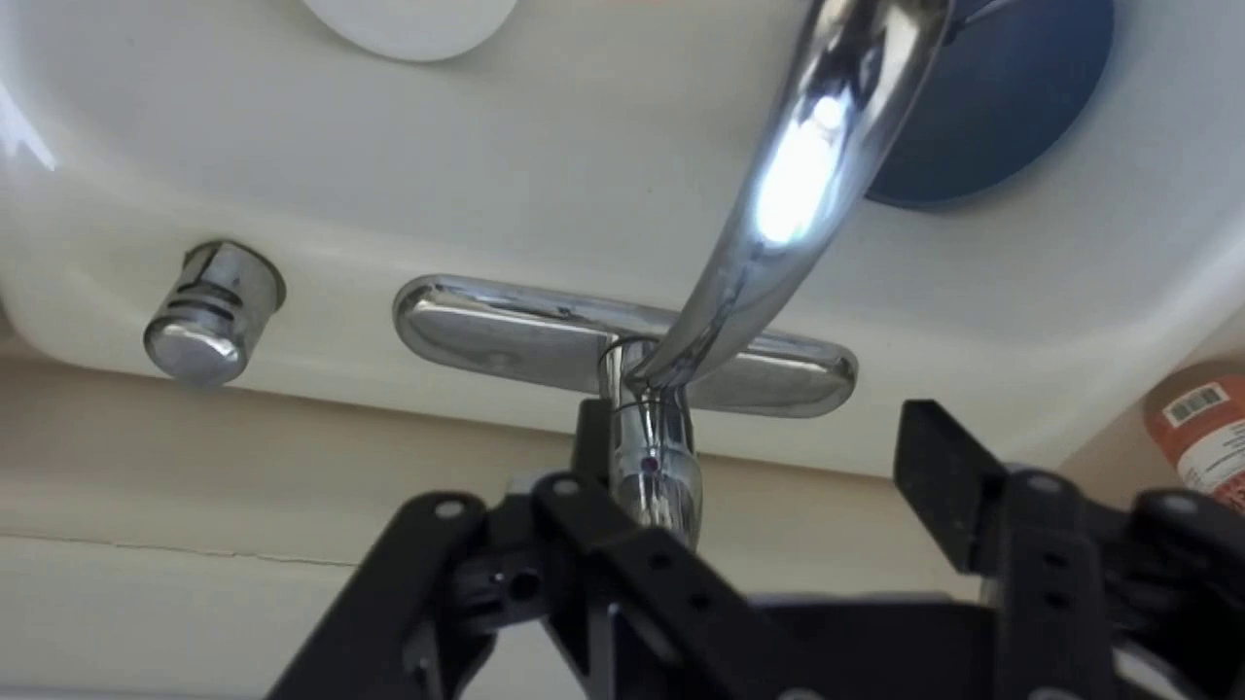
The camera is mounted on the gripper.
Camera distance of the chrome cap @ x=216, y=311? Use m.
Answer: 0.306
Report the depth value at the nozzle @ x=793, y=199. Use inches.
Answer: 6.4
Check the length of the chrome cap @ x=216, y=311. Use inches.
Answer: 2.6
